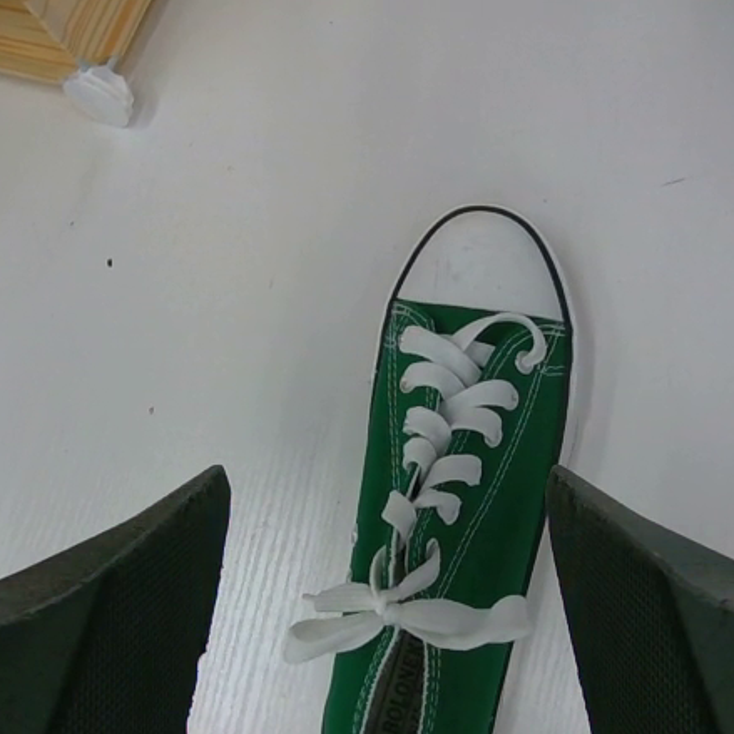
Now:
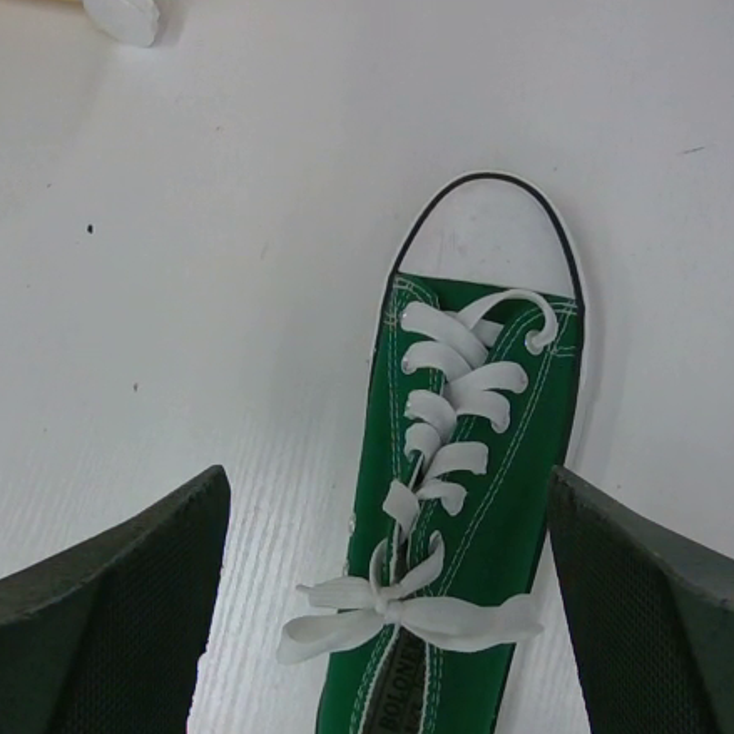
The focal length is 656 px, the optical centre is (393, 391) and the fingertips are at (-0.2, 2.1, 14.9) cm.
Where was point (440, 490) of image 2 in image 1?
[436, 499]
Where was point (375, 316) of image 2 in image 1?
[375, 340]
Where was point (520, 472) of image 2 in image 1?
[513, 483]
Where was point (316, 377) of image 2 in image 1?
[321, 398]
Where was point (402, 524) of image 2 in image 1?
[400, 530]
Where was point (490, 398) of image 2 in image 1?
[483, 414]
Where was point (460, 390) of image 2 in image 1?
[455, 407]
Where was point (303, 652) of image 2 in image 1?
[308, 652]
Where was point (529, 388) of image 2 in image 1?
[520, 405]
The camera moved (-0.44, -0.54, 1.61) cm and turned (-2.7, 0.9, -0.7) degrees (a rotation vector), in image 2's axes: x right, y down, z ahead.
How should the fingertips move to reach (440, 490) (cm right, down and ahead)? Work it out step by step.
In image 1: (436, 499)
Lens distortion: small
Corrected for the turn = (436, 499) rotated by (2.7, -0.9, 0.7) degrees = (424, 468)
Shift in y = 468 - 490 = -22 px
Pixels from centre = 468 - 391 = 77 px
Depth = (focal length * move down - pixels from centre * move ahead) / shift = (656 * (-0.54) - 77 * 1.61) / (-22) = (-354.24 - 123.97) / (-22) = -478.21 / (-22) = 21.7 cm
Right of the camera = (x - centre x) * depth / focal length = (440 - 393) * 21.7 / 656 = 1.6 cm
Down from the camera = (y - centre y) * depth / focal length = (490 - 391) * 21.7 / 656 = 3.3 cm
Offset = (right, down, depth) - fingertips = (1.6, 3.3, 21.7) - (-0.2, 2.1, 14.9) = (1.8, 1.2, 6.8) cm
If I closed now, would that point be between the fingertips? no
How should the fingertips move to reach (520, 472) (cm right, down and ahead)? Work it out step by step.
In image 1: (513, 483)
Lens distortion: small
Corrected for the turn = (513, 483) rotated by (2.7, -0.9, 0.7) degrees = (501, 453)
Shift in x = 501 - 520 = -19 px
Pixels from centre = 501 - 393 = 108 px
Depth = (focal length * move right - pixels from centre * move ahead) / shift = (656 * (-0.44) - 108 * 1.61) / (-19) = (-288.64 - 173.88) / (-19) = -462.52 / (-19) = 24.3 cm
Right of the camera = (x - centre x) * depth / focal length = (520 - 393) * 24.3 / 656 = 4.7 cm
Down from the camera = (y - centre y) * depth / focal length = (472 - 391) * 24.3 / 656 = 3.0 cm
Offset = (right, down, depth) - fingertips = (4.7, 3.0, 24.3) - (-0.2, 2.1, 14.9) = (4.9, 0.9, 9.4) cm
If I closed now, would that point be between the fingertips? no
